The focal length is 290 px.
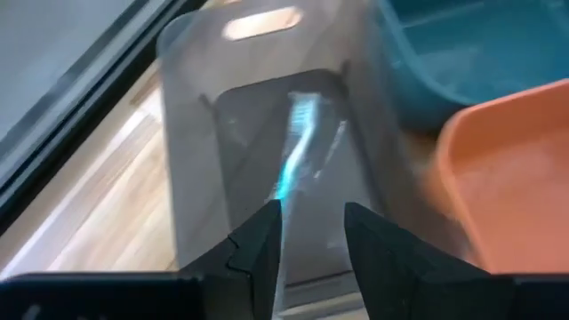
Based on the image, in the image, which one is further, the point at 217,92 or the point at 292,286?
the point at 217,92

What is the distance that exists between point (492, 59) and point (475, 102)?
137 mm

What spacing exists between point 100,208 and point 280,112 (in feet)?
0.574

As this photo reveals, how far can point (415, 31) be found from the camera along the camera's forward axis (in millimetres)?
263

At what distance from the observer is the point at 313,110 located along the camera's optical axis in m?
0.250

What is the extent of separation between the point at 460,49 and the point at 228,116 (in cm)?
21.6

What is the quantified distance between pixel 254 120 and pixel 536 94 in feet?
0.629

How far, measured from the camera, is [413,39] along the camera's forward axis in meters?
0.261

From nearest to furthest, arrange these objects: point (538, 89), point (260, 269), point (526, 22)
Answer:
1. point (260, 269)
2. point (538, 89)
3. point (526, 22)

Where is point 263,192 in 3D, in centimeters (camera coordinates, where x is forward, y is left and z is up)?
(23.2, 1.9, -2.4)

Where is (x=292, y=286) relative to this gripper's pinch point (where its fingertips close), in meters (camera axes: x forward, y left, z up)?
(0.098, 0.006, -0.070)

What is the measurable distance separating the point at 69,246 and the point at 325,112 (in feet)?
0.791

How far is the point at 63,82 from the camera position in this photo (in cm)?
29.2

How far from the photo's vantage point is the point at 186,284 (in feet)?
0.116

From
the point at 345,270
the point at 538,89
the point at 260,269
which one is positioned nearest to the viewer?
the point at 260,269

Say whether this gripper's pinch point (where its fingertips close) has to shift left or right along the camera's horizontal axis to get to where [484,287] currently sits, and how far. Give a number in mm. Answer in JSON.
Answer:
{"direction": "right", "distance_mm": 18}

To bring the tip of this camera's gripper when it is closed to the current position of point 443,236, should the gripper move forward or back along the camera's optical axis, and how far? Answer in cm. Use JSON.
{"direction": "forward", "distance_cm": 5.3}

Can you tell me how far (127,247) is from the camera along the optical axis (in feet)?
0.757

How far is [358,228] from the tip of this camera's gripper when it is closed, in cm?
2.4

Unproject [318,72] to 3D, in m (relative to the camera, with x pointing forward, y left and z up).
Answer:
(0.255, -0.028, 0.080)

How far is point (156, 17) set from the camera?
298 mm

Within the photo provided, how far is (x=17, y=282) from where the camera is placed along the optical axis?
35 mm

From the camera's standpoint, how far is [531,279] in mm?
35

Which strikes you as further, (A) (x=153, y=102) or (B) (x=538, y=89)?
(A) (x=153, y=102)

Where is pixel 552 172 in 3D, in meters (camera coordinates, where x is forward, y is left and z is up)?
(0.210, -0.196, -0.007)

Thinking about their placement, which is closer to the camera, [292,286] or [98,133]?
[292,286]

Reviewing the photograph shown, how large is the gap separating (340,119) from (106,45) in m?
0.254
